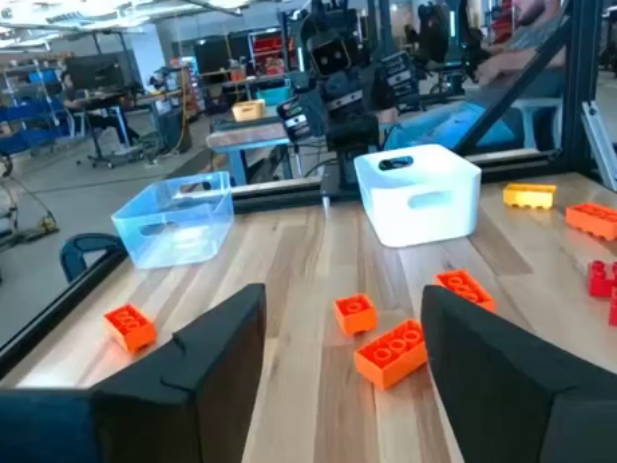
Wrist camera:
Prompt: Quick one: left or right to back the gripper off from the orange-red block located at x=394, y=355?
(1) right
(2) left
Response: (2)

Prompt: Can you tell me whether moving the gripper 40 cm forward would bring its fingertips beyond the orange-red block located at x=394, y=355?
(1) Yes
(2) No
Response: (1)

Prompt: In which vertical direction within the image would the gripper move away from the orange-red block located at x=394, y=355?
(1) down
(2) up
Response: (2)

